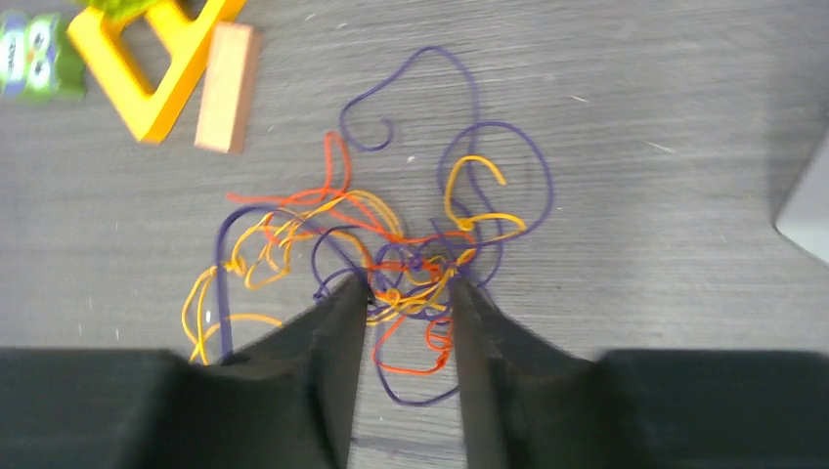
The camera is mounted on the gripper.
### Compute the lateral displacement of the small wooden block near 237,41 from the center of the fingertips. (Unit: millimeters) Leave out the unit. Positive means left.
+106

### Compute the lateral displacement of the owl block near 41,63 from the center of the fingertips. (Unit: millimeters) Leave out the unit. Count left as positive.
+252

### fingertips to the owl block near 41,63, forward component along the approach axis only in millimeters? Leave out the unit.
188

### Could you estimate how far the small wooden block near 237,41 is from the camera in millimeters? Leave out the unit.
254

